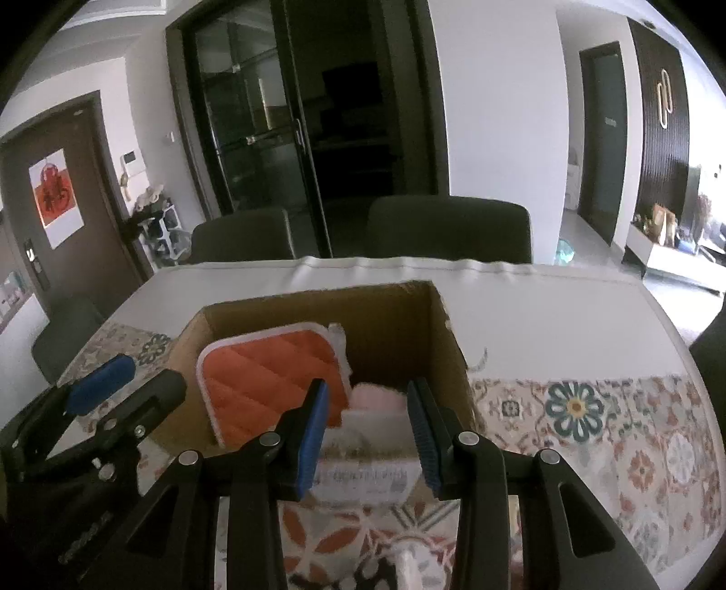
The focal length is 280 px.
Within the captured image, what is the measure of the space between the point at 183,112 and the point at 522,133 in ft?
6.402

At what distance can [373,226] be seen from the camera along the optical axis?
0.606 m

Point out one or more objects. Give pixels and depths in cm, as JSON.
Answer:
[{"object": "open cardboard box", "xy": [340, 308], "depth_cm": 24.8}, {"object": "patterned mat", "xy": [590, 431], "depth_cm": 22.8}]

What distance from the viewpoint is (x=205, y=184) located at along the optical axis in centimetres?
151.5

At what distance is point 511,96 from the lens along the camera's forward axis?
2.702 ft

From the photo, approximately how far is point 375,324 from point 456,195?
1187 millimetres

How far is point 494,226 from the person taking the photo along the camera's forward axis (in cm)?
52.3

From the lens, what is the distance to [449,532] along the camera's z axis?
191 mm

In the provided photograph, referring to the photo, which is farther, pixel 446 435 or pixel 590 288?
pixel 590 288

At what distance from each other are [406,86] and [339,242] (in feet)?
3.347

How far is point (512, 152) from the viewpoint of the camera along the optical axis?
3.266ft

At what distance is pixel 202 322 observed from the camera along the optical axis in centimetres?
25.2

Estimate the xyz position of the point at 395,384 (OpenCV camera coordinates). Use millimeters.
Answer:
(31, 78, 298)

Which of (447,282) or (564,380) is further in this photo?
(447,282)

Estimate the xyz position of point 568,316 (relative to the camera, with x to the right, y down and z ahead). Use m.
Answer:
(0.334, 0.006, 0.378)

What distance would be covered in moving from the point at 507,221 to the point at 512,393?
0.376m

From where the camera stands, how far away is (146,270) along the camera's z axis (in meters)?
1.698

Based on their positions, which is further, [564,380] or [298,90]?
[298,90]
